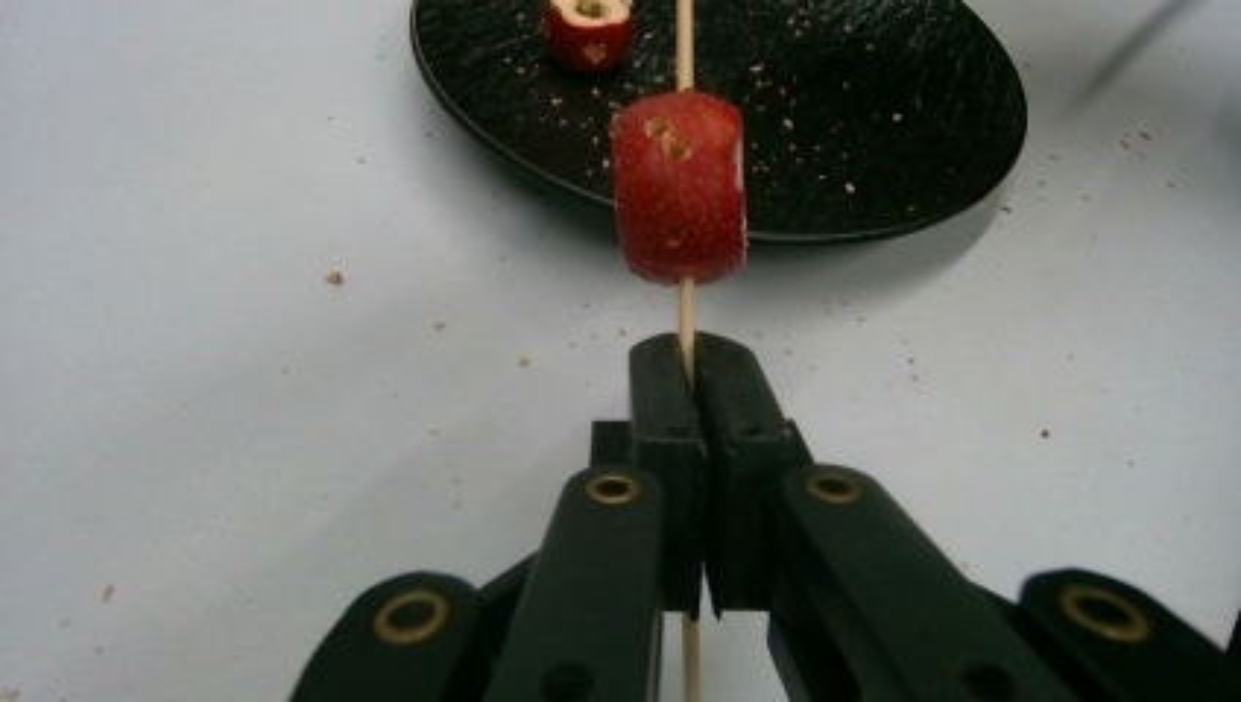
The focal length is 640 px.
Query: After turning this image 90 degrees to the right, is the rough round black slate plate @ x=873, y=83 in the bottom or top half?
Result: bottom
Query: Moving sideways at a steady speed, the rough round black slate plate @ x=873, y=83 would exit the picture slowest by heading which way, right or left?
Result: left
